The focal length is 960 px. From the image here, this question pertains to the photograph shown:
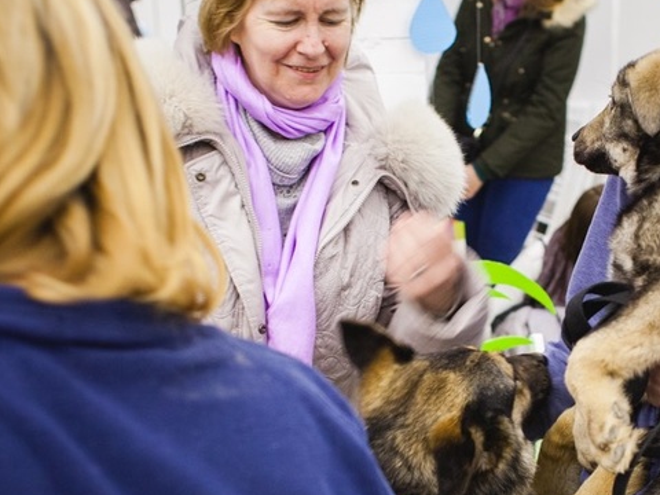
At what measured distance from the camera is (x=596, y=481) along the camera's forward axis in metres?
2.24

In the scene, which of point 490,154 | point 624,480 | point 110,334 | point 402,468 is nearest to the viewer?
point 110,334

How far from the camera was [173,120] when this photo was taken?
7.39 feet

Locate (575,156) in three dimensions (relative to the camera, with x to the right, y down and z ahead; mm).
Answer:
(654, -244, 2528)

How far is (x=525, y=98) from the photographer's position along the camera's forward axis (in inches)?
249

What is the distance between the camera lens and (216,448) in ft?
3.31

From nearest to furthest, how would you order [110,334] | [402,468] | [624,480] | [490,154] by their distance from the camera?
1. [110,334]
2. [624,480]
3. [402,468]
4. [490,154]

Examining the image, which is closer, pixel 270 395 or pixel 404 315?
pixel 270 395

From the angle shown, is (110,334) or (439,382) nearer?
(110,334)

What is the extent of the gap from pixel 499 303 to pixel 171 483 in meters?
3.54

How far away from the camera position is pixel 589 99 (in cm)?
892

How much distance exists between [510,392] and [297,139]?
846 mm

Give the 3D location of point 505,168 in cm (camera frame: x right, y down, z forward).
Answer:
(114, -51, 619)

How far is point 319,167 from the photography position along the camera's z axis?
2.43 metres

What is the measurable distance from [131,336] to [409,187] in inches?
61.7

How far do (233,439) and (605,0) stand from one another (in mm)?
8512

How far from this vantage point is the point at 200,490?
0.98m

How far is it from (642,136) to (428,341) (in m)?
0.74

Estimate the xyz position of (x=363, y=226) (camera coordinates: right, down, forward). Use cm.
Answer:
(9, -5, 241)

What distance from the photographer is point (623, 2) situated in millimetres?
8593

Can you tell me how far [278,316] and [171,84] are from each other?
22.9 inches

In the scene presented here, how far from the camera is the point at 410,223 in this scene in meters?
2.32
